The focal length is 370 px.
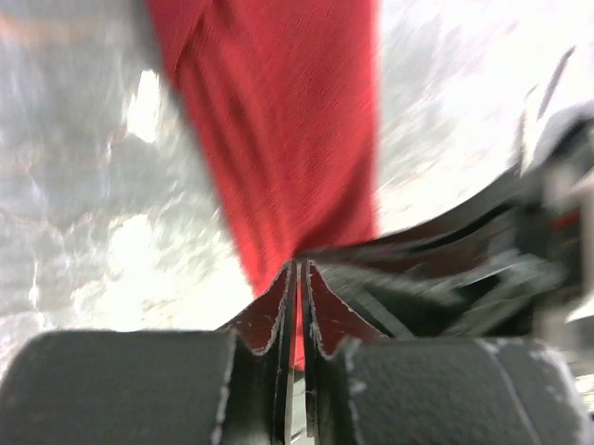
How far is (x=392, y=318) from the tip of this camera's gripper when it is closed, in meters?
0.055

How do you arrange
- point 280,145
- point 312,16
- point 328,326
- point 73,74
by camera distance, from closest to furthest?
1. point 328,326
2. point 73,74
3. point 312,16
4. point 280,145

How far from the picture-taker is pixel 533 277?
0.380 ft

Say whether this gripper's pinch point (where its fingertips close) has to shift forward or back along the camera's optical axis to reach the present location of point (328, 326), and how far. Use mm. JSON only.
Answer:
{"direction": "back", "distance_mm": 67}

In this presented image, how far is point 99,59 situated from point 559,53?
380mm

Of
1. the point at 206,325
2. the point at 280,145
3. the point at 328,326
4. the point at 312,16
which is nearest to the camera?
the point at 328,326

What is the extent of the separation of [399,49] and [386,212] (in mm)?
108

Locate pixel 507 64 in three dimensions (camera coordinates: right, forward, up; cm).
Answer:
(15.9, 28.0, 12.4)

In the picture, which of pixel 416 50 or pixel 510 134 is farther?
pixel 510 134

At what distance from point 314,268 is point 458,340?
10.2 centimetres

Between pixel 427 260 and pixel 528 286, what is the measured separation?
1.46 inches

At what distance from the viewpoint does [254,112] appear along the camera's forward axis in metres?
0.160

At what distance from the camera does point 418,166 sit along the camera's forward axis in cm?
26.2

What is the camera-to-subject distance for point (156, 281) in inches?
6.61

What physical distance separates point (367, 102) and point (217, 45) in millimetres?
89

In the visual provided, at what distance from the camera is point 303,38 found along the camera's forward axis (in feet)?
0.524

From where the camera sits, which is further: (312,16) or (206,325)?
(206,325)

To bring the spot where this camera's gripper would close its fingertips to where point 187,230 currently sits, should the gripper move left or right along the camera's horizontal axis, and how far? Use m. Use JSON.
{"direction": "left", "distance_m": 0.051}

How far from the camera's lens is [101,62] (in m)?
0.120

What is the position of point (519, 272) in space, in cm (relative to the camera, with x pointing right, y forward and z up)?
(7.0, 11.7, -1.6)

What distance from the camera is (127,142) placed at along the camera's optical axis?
13.5 cm

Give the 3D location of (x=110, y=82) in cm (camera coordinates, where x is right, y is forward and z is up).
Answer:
(-6.6, 12.4, 4.9)

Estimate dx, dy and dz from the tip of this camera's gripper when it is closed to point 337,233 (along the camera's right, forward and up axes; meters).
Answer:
(0.023, 0.073, 0.013)

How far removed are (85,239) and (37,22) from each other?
0.074 meters

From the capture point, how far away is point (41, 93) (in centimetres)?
11.4

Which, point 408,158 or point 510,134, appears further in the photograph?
point 510,134

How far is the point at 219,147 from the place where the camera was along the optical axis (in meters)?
0.159
